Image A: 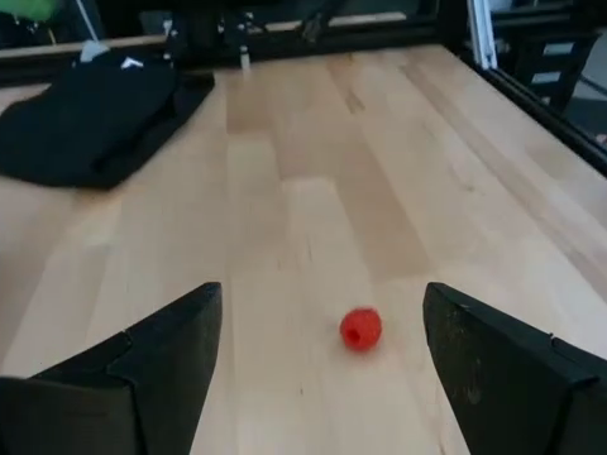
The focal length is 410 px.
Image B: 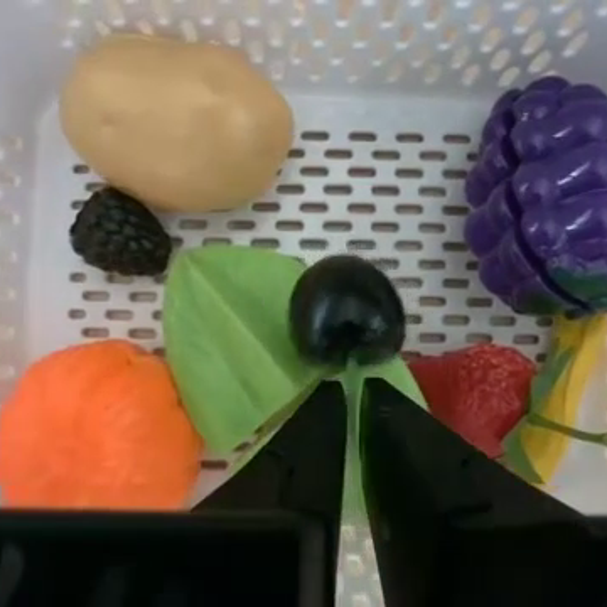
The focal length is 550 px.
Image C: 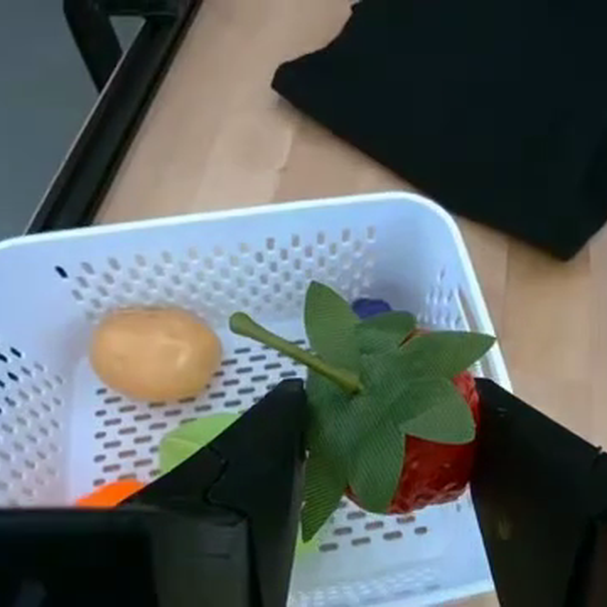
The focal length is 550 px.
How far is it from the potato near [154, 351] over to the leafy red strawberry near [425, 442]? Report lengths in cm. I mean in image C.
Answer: I get 17.9 cm.
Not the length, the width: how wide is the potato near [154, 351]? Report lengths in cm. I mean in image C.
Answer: Just about 5.8 cm.
